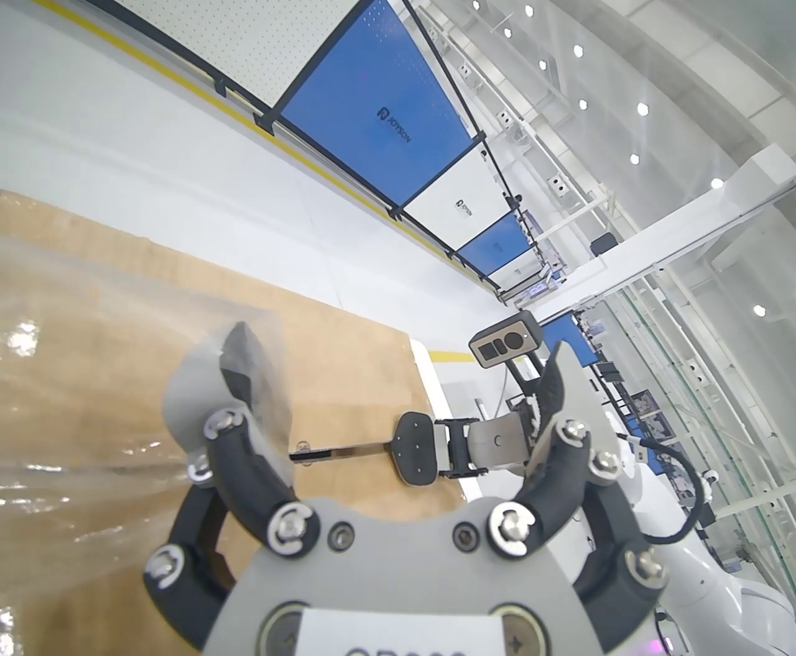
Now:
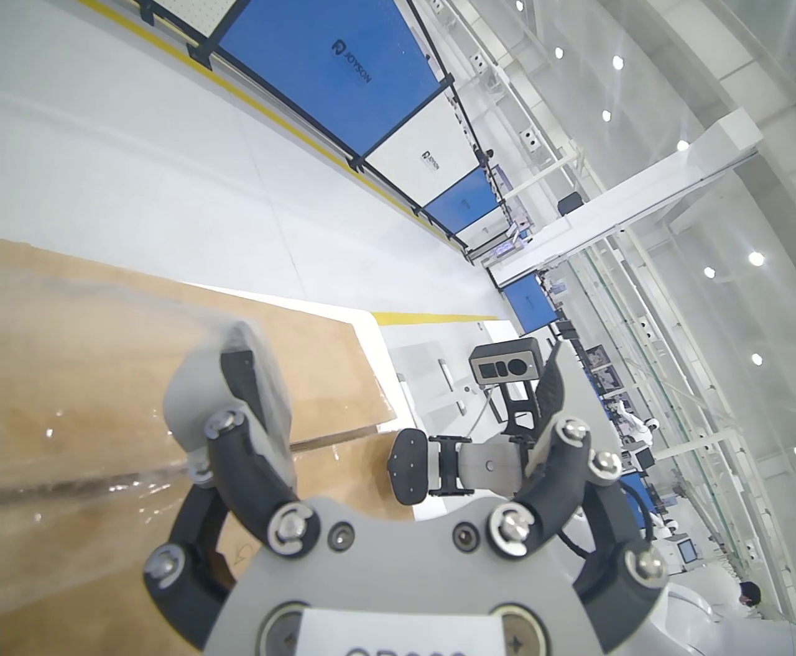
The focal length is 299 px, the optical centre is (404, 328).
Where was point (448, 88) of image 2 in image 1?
[480, 143]
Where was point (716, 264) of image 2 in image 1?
[765, 301]
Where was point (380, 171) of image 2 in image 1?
[417, 219]
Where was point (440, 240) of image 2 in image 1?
[473, 282]
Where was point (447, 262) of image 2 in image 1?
[480, 302]
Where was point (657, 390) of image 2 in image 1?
[714, 440]
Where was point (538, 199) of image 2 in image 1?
[569, 241]
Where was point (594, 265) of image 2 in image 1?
[634, 305]
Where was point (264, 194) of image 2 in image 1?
[314, 239]
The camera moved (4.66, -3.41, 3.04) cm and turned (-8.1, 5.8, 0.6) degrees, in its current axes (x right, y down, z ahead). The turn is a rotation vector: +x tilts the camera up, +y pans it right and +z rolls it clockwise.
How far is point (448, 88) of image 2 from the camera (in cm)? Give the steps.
In image 1: (480, 143)
Lens distortion: too large to triangulate
Depth ≈ 241.9 cm
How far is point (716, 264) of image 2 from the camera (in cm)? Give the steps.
In image 1: (765, 301)
Lens distortion: too large to triangulate
Depth ≈ 464.5 cm
